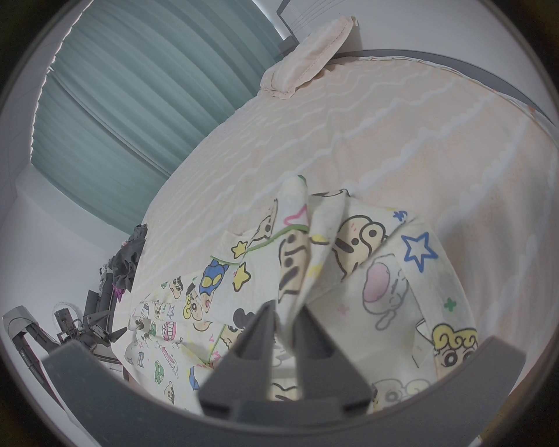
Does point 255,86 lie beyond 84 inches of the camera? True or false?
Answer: False.
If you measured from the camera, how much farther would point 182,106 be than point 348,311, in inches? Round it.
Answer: 36 inches.
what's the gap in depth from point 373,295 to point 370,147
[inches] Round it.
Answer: 2 inches.
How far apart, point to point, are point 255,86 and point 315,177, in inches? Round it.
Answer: 58 inches.
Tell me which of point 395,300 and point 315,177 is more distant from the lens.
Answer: Point 315,177.
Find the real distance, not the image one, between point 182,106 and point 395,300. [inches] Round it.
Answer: 67 inches.
